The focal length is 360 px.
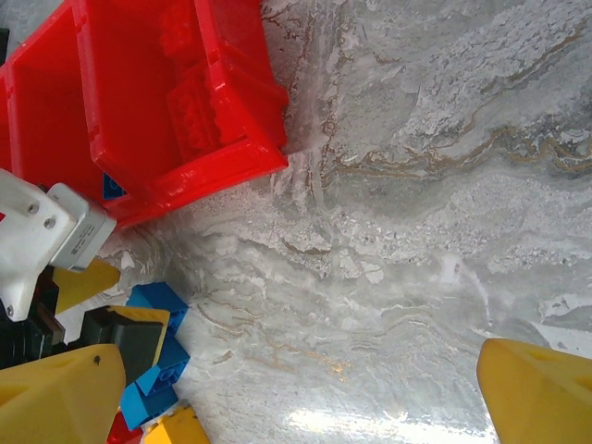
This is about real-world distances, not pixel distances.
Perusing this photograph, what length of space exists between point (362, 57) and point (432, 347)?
7.43 inches

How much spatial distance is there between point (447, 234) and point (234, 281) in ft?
0.541

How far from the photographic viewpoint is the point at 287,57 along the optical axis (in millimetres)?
269

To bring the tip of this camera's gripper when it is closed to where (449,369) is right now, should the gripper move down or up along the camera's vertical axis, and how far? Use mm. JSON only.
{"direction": "down", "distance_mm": 50}

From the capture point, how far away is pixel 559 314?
181 mm

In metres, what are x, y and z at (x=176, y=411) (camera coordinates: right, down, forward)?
(-0.103, 0.161, 0.306)

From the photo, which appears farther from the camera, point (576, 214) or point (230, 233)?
point (230, 233)

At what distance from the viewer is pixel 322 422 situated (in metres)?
0.248

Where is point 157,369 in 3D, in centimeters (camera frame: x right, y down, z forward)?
(-11.3, 11.9, 29.0)

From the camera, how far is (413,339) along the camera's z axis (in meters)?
0.218

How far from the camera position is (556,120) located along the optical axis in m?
0.183

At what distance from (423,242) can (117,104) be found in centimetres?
23.6

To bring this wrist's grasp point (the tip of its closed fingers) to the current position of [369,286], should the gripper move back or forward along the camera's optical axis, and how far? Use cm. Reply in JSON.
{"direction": "forward", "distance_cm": 13.9}

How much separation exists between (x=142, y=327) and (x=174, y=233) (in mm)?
110

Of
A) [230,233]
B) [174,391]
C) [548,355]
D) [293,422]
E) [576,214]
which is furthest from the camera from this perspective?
[174,391]

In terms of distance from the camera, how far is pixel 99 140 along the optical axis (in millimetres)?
251

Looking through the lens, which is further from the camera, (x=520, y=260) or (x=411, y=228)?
(x=411, y=228)

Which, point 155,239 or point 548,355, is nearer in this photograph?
point 548,355

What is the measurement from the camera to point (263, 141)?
22.2 cm

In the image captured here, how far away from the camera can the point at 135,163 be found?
0.872ft

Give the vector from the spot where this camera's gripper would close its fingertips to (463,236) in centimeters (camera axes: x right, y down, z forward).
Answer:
(9.4, -2.8, 11.1)

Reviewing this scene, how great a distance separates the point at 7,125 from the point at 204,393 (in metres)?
0.323

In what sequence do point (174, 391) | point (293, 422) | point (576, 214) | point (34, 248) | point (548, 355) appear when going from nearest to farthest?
point (548, 355) < point (576, 214) < point (34, 248) < point (293, 422) < point (174, 391)

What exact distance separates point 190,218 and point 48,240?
0.126 metres

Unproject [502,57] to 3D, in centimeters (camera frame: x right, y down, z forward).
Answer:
(11.3, -9.0, 19.6)

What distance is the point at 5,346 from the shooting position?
19.8cm

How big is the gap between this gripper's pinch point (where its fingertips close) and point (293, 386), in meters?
0.186
